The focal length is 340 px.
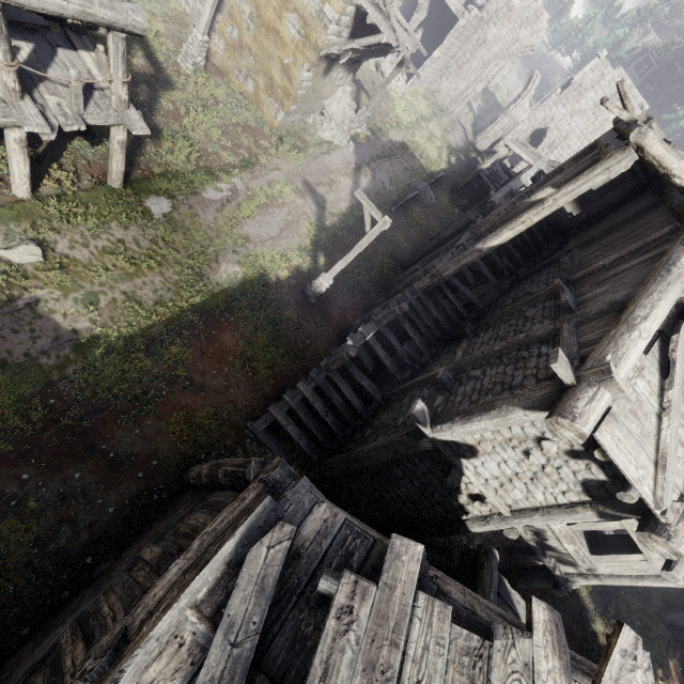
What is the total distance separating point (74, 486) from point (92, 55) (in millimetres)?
11338

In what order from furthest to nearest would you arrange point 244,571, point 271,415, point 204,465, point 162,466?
point 271,415
point 162,466
point 204,465
point 244,571

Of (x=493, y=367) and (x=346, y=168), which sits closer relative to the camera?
(x=493, y=367)

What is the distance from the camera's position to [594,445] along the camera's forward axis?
5.70 metres

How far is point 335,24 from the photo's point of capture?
14.2m

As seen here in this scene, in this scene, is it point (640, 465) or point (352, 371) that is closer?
point (640, 465)

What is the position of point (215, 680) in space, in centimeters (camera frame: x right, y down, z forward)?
(-120, 320, 323)

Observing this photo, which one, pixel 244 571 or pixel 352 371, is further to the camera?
pixel 352 371

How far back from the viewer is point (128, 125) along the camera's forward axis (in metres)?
9.38

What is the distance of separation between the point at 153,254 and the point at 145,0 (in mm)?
15135

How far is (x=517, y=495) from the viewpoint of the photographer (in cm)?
729

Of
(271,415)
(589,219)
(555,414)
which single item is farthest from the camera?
(589,219)

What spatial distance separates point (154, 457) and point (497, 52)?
40.3 m

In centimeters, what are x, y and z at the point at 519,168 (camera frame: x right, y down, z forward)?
(1758, -1715, 3378)

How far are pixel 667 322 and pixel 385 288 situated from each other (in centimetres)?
1234

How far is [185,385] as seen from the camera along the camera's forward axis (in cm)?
994

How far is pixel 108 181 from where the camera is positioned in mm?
11102

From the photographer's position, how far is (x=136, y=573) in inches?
206

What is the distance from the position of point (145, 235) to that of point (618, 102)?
1488 inches

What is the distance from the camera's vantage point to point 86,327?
8.96m

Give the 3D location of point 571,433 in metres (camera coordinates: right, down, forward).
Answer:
(3.47, 1.38, 5.18)

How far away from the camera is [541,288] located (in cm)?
1021

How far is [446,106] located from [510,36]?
267 inches
